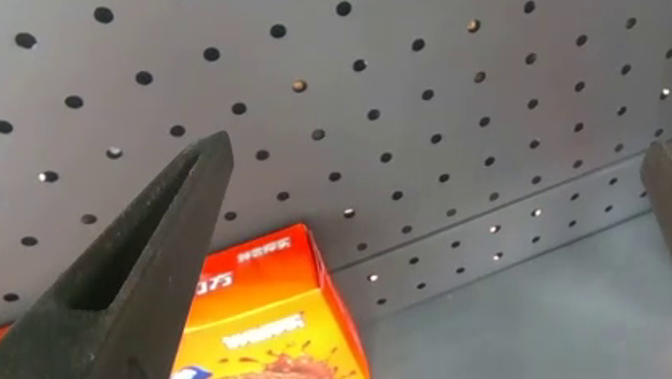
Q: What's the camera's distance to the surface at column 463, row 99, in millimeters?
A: Approximately 227 millimeters.
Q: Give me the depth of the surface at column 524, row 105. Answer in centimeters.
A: Approximately 23.8 centimeters.
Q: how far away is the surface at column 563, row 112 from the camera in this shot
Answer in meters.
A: Approximately 0.246 meters.
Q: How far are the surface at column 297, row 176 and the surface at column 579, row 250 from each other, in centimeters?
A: Approximately 18.6 centimeters.
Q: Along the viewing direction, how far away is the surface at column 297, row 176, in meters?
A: Approximately 0.233 meters.
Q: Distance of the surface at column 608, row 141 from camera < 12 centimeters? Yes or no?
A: No.
